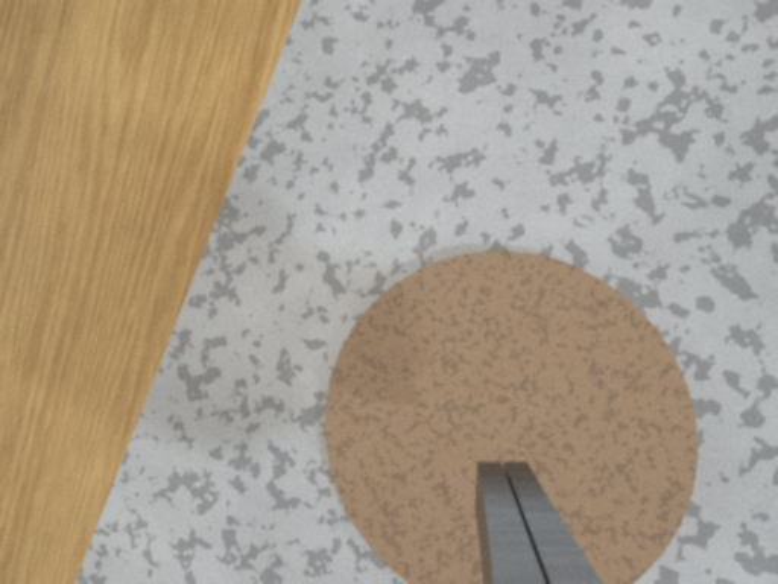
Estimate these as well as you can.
Question: Before grasping the coaster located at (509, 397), what lateral and vertical alignment move is needed?
Answer: 9mm right and 4mm up

Question: What's the forward offset of the coaster from the fingertips along the tool axis?
Answer: about 29mm

Question: Point (35, 426): how far in front of the fingers, along the direction the hand points?
Answer: about 58mm

Question: Check the distance from my fingertips to point (716, 412).
Answer: about 65mm

Question: how much distance between gripper fingers and point (268, 254)
Answer: about 97mm

Question: Check whether point (35, 426) lies right of the TCP. (Y/N)
Answer: N

